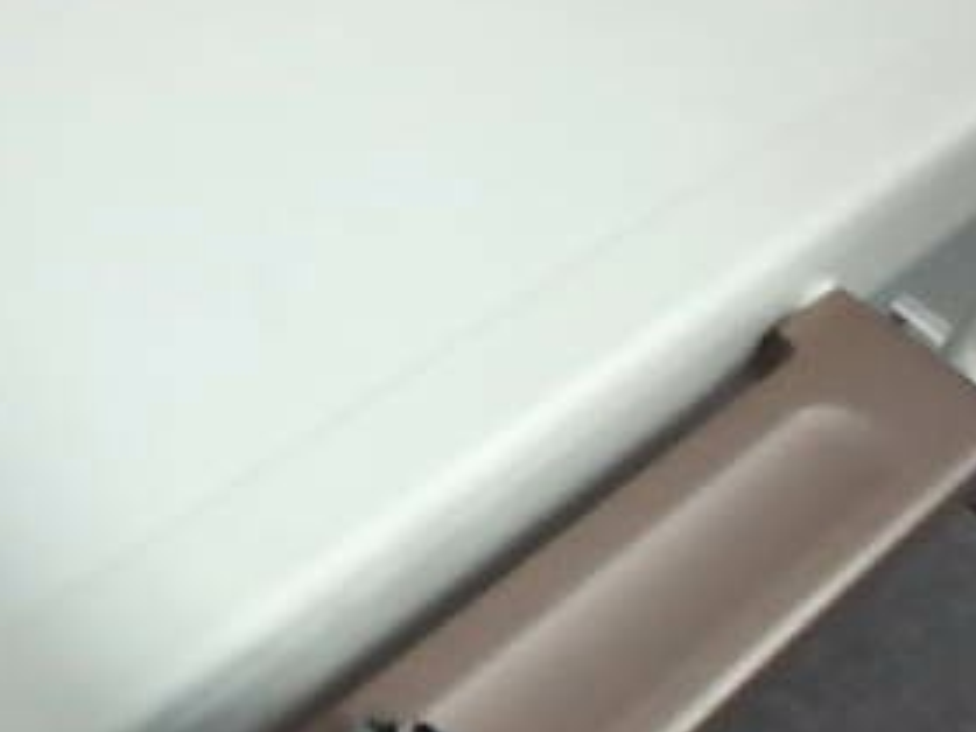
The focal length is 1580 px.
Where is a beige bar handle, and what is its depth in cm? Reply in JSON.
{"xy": [722, 569], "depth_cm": 15.7}
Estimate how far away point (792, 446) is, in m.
0.17
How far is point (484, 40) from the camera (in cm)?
18.2
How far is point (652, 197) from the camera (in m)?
0.17
